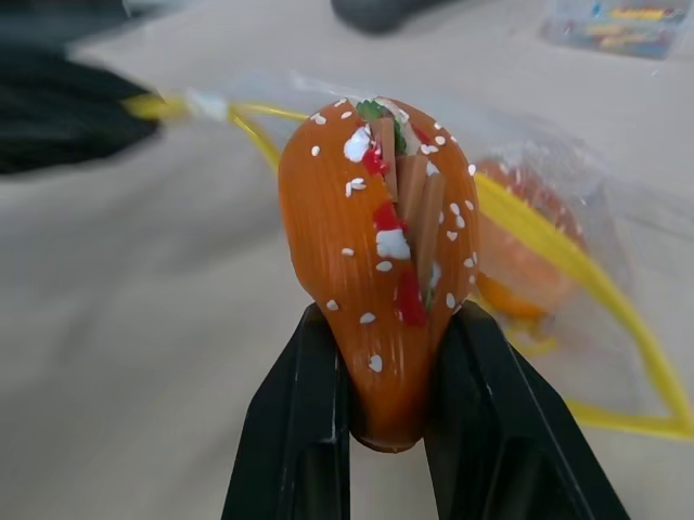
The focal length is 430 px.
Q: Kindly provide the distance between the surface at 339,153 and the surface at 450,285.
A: 1.2 inches
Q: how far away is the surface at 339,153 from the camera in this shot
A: 2.9 inches
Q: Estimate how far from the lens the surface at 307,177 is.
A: 3.0 inches
